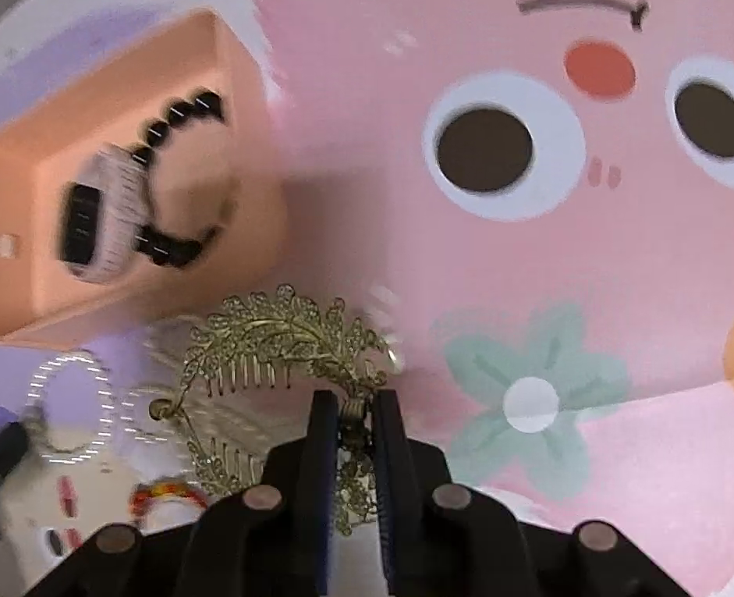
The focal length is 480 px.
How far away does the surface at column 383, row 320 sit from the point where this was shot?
18.5 cm

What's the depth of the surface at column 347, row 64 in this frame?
20.5 cm

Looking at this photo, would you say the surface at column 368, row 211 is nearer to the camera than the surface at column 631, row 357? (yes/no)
no

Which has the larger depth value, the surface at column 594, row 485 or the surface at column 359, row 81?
the surface at column 359, row 81

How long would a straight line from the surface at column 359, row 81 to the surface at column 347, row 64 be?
1.2 cm

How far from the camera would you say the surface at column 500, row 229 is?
17.8 cm

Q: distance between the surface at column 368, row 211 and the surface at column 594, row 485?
14.1 cm

